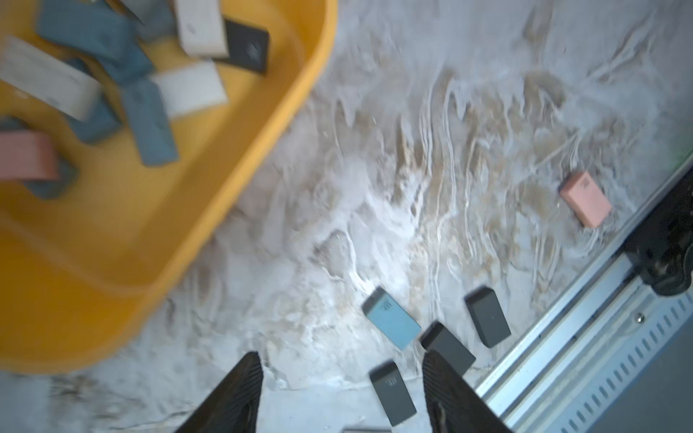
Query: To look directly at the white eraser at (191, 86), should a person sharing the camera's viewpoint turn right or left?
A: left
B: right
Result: A: left
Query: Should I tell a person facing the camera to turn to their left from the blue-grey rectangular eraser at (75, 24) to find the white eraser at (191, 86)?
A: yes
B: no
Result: A: yes
